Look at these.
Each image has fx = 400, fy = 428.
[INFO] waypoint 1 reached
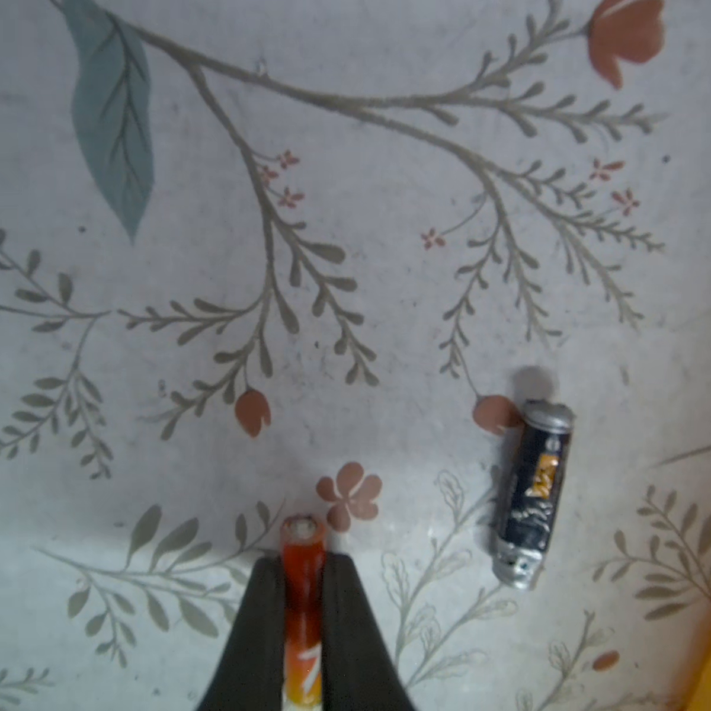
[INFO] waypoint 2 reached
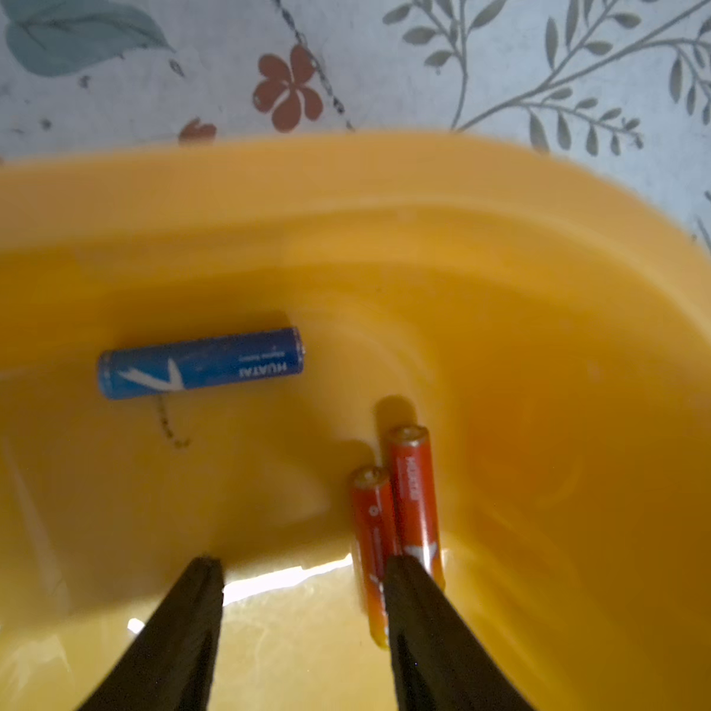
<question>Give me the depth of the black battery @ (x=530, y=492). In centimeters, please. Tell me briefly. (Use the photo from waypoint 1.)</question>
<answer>Roughly 8.9 centimeters from the viewpoint.</answer>
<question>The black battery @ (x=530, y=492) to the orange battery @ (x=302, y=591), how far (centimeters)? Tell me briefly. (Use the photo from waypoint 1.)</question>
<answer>I get 5.5 centimeters.</answer>
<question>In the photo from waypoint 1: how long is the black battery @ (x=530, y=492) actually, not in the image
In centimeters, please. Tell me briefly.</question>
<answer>I make the black battery @ (x=530, y=492) about 4.3 centimeters.</answer>
